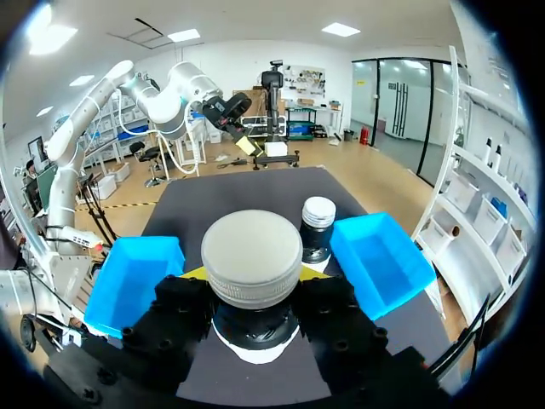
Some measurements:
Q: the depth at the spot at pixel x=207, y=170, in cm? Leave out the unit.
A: 263.3
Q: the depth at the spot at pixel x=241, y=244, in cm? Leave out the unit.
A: 8.6
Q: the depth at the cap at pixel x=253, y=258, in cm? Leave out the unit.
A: 8.1
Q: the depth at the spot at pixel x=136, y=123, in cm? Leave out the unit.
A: 323.3
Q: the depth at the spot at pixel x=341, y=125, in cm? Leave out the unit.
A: 424.5
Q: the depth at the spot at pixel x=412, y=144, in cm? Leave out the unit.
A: 254.0
